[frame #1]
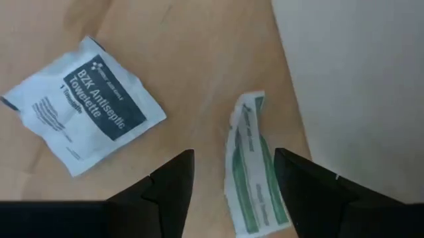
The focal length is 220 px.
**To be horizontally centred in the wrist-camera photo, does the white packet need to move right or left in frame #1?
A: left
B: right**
B: right

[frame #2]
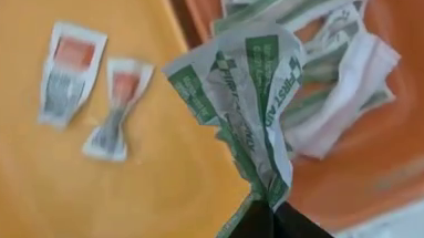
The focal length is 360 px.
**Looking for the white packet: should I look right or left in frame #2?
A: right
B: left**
B: left

